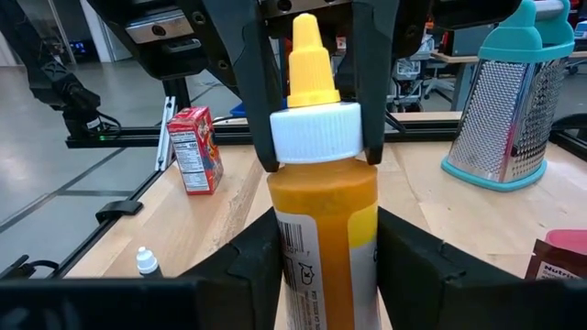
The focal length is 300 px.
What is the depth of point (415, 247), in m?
0.07
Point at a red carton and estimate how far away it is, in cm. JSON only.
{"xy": [190, 127], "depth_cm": 40.8}
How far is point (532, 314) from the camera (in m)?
0.04
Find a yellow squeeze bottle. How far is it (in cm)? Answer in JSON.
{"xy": [323, 186], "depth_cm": 7.9}
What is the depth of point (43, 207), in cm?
196.6
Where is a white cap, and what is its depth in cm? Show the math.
Pixel: (316, 132)
Opposite edges: (273, 139), (361, 128)
Size in the image = sqrt((361 - 273)^2 + (139 - 128)^2) = 89 px
Real size: about 2.5 cm
Depth = focal length * real size / size in the image = 300 * 2.5 / 89 = 8.4 cm
